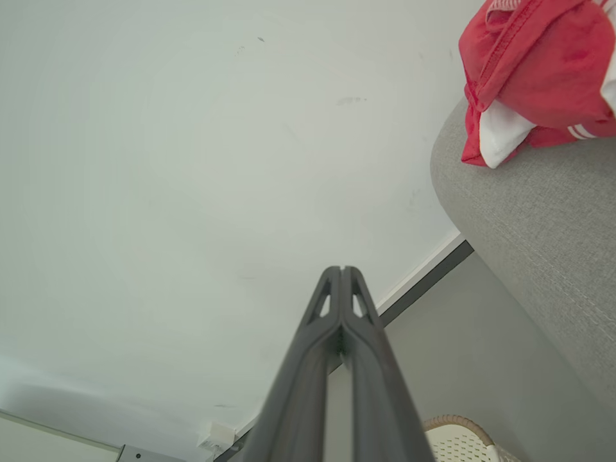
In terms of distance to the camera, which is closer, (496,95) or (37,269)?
(496,95)

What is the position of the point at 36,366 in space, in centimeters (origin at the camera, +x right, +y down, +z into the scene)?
(-74.7, 37.3, 87.7)

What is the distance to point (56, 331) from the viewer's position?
2.666ft

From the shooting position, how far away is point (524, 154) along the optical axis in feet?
0.809

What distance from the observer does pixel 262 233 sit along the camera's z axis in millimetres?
671

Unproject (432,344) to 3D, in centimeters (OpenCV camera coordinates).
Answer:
(27.3, 25.2, 64.7)

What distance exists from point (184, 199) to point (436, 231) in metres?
0.525

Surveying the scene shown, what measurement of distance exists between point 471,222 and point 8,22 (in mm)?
713

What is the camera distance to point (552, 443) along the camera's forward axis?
367 mm

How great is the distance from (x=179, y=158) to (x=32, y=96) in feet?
0.784

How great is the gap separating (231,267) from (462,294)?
1.709 ft

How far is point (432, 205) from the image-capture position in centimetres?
63.5

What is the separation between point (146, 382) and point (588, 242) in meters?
1.064

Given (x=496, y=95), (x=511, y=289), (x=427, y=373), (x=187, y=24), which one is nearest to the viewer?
(x=496, y=95)

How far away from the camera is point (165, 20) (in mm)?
502

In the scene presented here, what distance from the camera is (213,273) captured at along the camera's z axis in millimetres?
720

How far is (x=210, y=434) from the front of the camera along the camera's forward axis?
971 mm

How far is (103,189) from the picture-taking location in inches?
24.88

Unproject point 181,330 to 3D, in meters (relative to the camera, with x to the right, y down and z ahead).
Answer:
(-0.322, 0.253, 0.806)

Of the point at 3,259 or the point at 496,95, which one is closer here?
the point at 496,95

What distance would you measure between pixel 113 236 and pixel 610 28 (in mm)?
779

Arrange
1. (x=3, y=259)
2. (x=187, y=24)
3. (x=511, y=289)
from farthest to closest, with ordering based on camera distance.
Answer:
(x=3, y=259), (x=187, y=24), (x=511, y=289)

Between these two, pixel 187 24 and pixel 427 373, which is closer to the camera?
pixel 187 24
